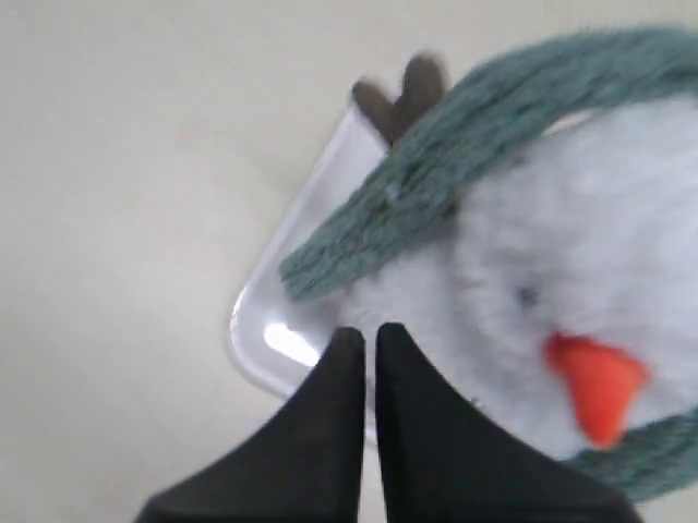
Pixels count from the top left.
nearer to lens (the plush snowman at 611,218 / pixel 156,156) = The plush snowman at 611,218.
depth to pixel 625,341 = 0.16 m.
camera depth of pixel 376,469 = 0.30 m.
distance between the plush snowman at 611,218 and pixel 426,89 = 0.08 m.
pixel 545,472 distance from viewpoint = 0.06 m.
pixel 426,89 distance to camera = 0.21 m.
